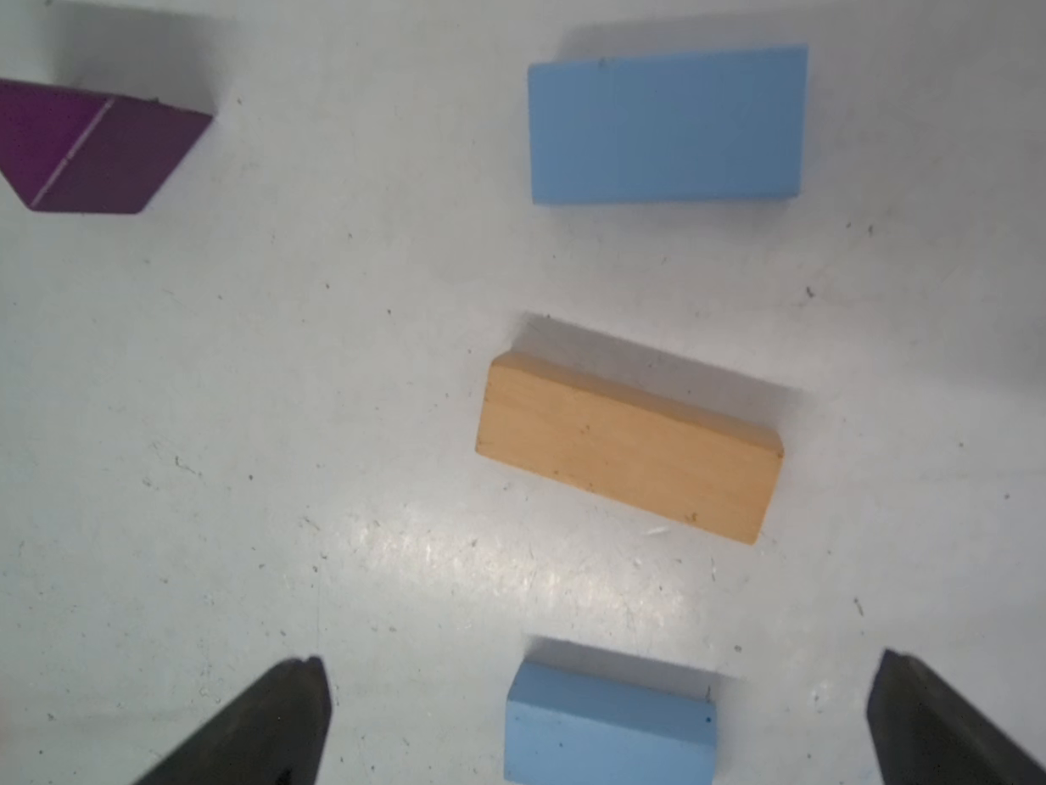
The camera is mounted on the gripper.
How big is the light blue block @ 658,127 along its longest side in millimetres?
Around 61 millimeters, longest side.
